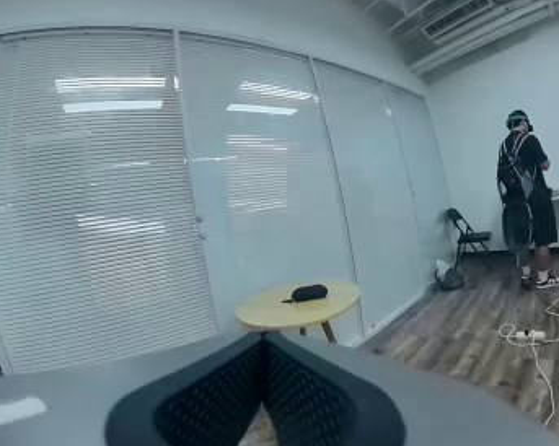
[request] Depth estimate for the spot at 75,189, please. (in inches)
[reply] 38.1 inches
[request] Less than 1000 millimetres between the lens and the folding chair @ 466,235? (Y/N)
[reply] N
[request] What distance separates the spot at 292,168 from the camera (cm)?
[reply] 170.3 centimetres
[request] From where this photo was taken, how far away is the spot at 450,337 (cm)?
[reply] 171.8 centimetres
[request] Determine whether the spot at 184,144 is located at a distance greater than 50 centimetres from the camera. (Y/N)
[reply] Y
